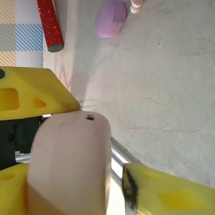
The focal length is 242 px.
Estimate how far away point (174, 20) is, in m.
0.260
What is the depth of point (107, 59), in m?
0.398
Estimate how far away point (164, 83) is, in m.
0.280
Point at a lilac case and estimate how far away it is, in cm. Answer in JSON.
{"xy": [111, 18], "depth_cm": 33.1}
